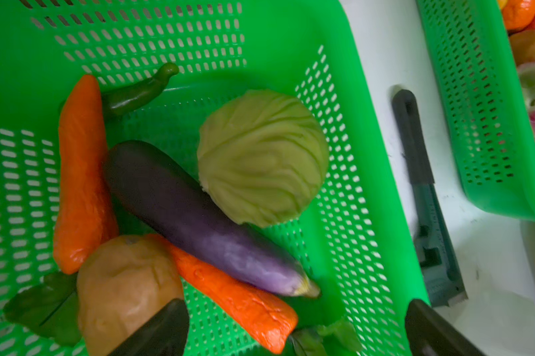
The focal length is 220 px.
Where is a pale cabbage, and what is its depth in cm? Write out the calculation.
Position in the image: (262, 156)
Edge pixels: (219, 108), (307, 207)
Size in the image = √((307 - 219)² + (207 - 108)²) = 132 px
True size ≈ 8.8 cm
Depth = focal length · true size / size in the image = 220 · 8.8 / 132 = 14.7 cm
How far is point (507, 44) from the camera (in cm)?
17.8
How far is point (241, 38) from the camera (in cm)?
18.9
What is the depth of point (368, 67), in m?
0.267
